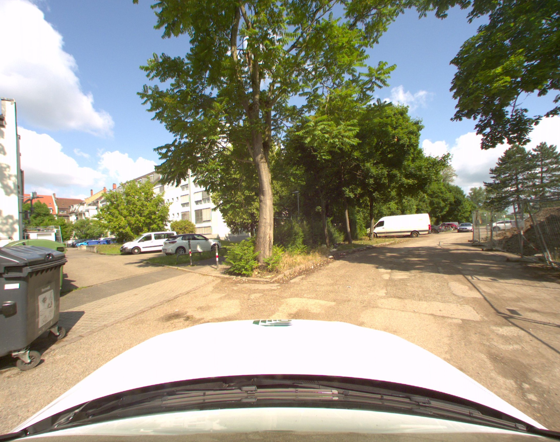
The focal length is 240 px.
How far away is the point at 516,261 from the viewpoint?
8.54 meters

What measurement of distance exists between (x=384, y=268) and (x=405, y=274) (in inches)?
47.0

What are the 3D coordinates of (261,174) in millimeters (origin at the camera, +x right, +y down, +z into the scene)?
(-670, -1529, 8056)

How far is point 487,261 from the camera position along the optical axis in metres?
8.90

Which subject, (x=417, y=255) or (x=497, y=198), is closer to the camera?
(x=417, y=255)

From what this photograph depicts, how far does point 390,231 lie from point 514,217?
20745 millimetres

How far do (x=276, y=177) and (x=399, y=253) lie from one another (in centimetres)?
748

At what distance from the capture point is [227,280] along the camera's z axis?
7.26m

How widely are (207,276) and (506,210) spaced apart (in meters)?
11.3

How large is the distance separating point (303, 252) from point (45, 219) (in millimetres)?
98342

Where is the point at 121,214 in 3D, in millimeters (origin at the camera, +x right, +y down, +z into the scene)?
(-19727, -782, 28696)

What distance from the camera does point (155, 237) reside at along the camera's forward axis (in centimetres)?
2160

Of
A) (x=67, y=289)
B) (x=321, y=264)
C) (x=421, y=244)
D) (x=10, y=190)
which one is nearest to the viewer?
(x=67, y=289)

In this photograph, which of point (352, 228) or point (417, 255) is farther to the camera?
point (352, 228)

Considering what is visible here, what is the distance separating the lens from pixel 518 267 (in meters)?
7.48

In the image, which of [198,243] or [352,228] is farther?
[352,228]

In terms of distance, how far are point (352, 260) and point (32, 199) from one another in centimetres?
1791

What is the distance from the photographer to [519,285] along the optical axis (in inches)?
218

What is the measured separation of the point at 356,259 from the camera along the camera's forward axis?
10.9m

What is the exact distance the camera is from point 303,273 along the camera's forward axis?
789 cm

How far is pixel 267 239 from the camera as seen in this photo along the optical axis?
8.10 meters

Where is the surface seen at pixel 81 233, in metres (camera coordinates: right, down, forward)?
(-54.54, 3.28, 62.98)

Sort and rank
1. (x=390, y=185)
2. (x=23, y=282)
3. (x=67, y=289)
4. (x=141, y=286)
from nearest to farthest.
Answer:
(x=23, y=282), (x=67, y=289), (x=141, y=286), (x=390, y=185)
